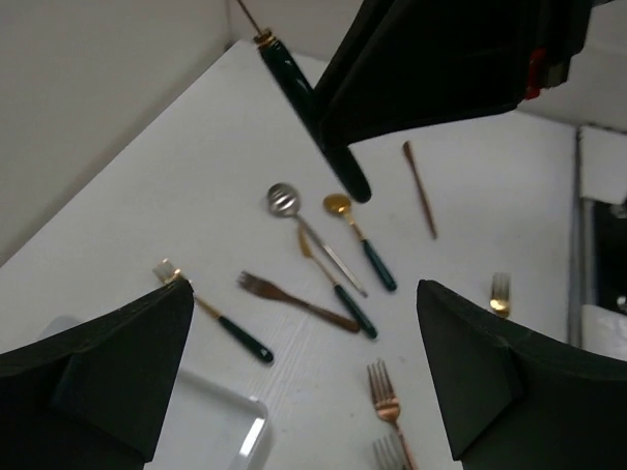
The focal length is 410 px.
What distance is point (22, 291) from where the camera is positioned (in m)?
0.50

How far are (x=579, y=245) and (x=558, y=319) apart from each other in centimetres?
13.5

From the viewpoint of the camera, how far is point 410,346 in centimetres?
47.6

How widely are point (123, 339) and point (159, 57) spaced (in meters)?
0.70

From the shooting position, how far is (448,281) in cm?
53.3

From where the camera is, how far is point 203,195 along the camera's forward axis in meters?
0.61

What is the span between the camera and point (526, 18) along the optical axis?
0.468 ft

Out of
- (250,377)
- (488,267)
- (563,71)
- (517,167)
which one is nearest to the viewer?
(563,71)

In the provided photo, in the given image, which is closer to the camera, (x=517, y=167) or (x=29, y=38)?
(x=29, y=38)

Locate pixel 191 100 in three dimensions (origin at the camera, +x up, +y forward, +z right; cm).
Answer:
(24.7, 75.3, -22.6)

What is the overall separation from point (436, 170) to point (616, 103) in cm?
34.6

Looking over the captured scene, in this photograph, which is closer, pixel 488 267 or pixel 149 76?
pixel 488 267

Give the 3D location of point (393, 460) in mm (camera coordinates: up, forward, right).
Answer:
(-227, 400, 81)

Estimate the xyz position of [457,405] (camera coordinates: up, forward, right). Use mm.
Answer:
(-45, 104, 38)

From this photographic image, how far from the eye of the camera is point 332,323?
0.49 metres

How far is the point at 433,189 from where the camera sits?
0.63 metres

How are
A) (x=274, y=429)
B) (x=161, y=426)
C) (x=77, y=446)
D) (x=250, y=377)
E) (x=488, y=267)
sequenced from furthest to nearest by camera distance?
(x=488, y=267) > (x=250, y=377) > (x=274, y=429) > (x=161, y=426) > (x=77, y=446)

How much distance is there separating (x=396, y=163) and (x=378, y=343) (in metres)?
0.32

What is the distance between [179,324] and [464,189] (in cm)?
58.1

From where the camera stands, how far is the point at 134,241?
554mm

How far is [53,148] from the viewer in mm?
547

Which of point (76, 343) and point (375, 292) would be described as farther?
point (375, 292)

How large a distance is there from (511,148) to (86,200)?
69.3 centimetres
